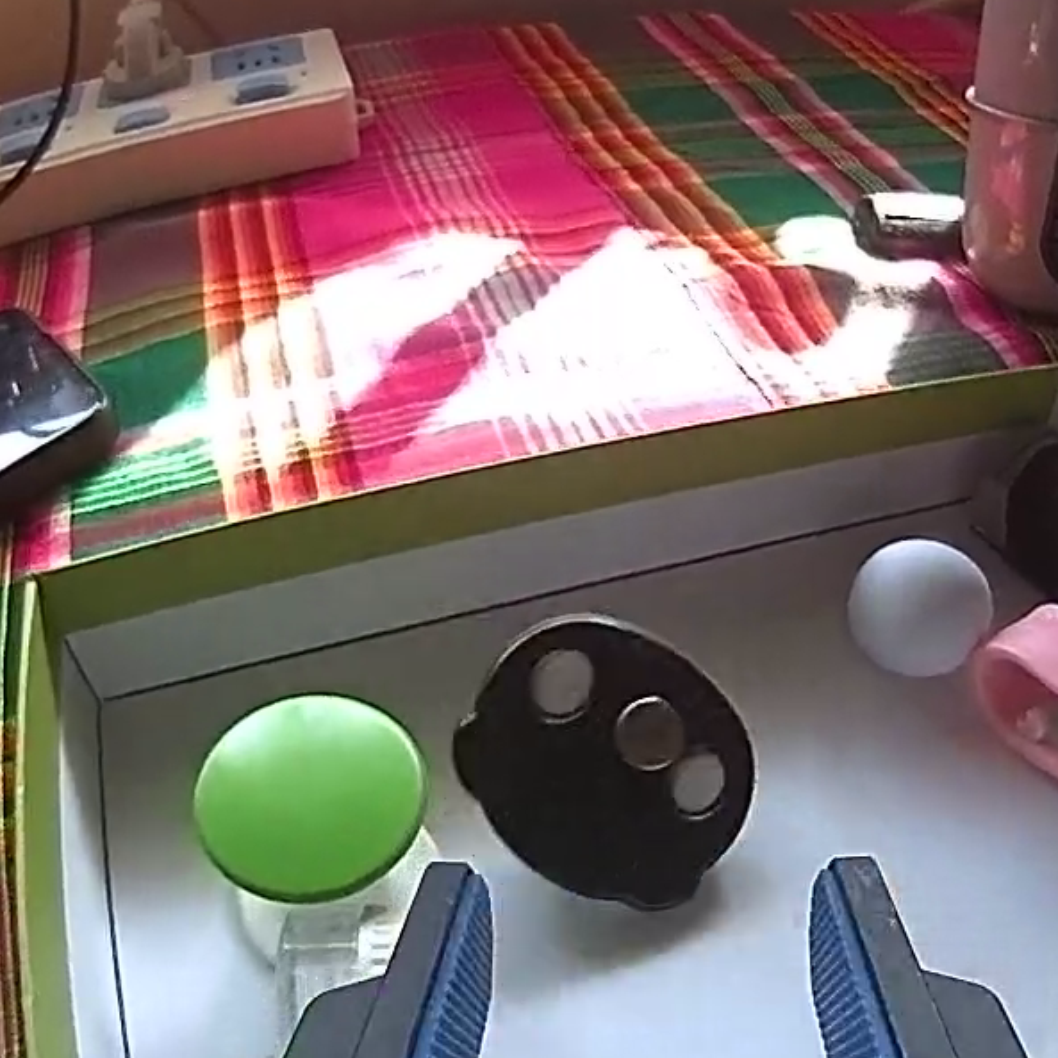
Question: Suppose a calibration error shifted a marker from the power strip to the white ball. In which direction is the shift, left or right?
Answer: Right.

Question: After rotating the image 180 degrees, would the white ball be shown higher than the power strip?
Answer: Yes.

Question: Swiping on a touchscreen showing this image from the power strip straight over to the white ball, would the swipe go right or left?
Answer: Right.

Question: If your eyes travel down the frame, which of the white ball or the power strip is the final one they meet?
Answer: The white ball.

